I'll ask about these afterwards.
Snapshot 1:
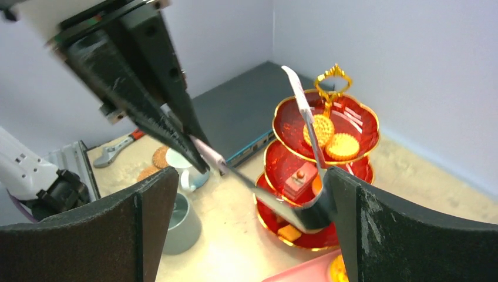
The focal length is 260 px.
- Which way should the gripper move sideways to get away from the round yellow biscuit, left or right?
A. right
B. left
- B.
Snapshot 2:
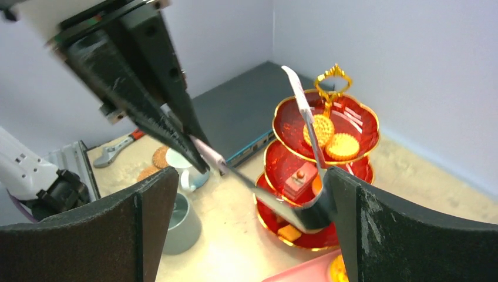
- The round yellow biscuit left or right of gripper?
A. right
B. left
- A.
